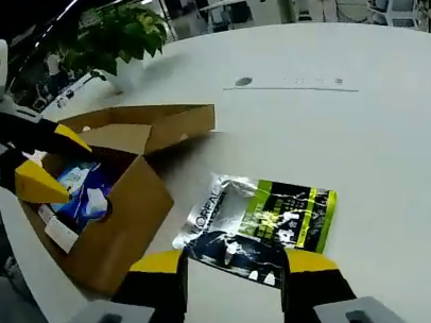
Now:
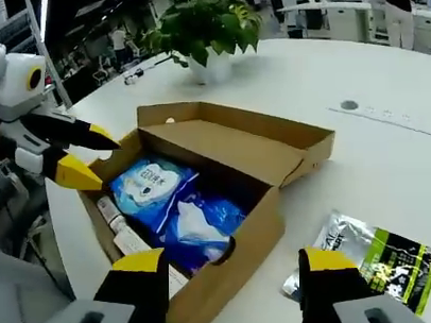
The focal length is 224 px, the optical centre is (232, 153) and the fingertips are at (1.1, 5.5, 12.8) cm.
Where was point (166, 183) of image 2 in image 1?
[81, 178]
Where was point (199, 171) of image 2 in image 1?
[101, 162]
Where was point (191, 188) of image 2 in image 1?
[97, 177]
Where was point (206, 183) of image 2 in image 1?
[108, 170]
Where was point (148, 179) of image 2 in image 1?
[70, 180]
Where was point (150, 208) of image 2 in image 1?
[70, 201]
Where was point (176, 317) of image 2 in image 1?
[78, 273]
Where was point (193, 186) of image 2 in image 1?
[98, 175]
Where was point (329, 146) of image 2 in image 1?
[208, 118]
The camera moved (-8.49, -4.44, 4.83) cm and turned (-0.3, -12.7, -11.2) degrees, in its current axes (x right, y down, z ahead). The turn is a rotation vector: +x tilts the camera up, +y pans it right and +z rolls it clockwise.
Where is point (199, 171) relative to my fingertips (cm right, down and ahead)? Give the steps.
In image 1: (101, 162)
Lens distortion: too large to triangulate
Estimated depth: about 28.9 cm
Right of the camera: about -4.4 cm
Down from the camera: about 2.4 cm
From the fingertips = (right, down, depth) - fingertips = (-4.4, 2.4, 28.9) - (1.1, 5.5, 12.8) = (-5.5, -3.1, 16.1) cm
Would closing now pinch that exact spot? no
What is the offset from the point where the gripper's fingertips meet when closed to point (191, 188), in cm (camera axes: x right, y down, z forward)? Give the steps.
In image 1: (97, 177)
Lens distortion: too large to triangulate
Estimated depth: about 27.8 cm
Right of the camera: about -5.2 cm
Down from the camera: about 4.5 cm
From the fingertips = (right, down, depth) - fingertips = (-5.2, 4.5, 27.8) - (1.1, 5.5, 12.8) = (-6.3, -1.0, 15.0) cm
Would closing now pinch that exact spot? no
